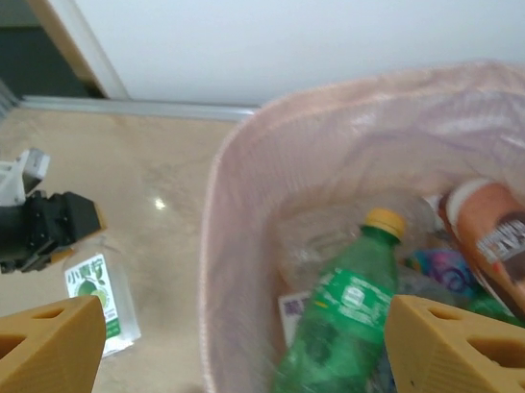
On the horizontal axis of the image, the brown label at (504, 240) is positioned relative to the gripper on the right.
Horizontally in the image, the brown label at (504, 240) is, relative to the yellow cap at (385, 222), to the right.
